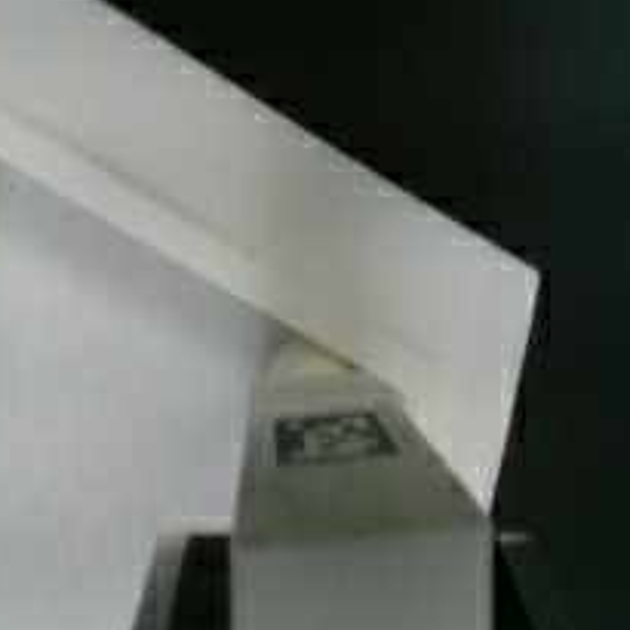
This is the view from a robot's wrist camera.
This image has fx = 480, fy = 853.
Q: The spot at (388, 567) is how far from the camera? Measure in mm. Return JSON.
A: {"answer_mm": 63}
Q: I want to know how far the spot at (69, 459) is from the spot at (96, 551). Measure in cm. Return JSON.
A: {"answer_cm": 1.9}
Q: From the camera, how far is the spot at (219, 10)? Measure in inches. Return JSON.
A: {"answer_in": 5.5}
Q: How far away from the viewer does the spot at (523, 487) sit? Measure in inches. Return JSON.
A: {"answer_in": 6.3}
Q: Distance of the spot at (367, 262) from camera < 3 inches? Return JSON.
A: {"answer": false}
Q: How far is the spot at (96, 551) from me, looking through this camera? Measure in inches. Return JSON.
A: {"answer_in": 6.0}
